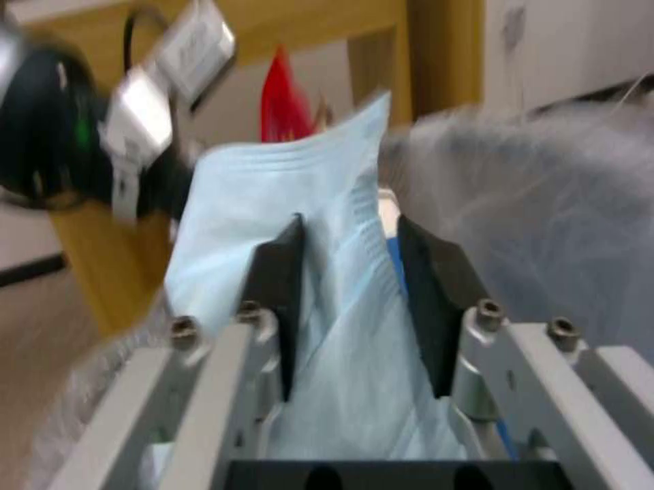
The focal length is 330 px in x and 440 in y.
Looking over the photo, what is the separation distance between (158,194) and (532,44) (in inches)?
69.74

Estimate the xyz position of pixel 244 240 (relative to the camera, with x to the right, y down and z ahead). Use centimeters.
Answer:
(-3.3, -0.1, 13.0)

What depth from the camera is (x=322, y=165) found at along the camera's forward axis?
0.134 metres

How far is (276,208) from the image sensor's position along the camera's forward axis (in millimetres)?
133

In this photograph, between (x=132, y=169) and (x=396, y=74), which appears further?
(x=396, y=74)

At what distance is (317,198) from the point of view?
0.133 meters

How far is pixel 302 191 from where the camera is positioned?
0.439 ft

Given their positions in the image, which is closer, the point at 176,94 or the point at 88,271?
the point at 176,94

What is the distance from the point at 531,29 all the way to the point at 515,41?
0.236ft

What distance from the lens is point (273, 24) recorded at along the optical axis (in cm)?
49.4

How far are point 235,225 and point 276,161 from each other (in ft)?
0.085

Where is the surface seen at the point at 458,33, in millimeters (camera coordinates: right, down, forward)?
(198, -240, 503)

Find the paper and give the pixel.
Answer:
(320, 286)

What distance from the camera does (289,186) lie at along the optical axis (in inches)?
5.31

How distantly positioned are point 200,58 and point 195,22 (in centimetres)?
1.4

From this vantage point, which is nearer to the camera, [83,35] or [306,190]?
[306,190]

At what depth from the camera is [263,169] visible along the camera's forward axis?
137 mm

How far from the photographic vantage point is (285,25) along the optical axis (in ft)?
1.625
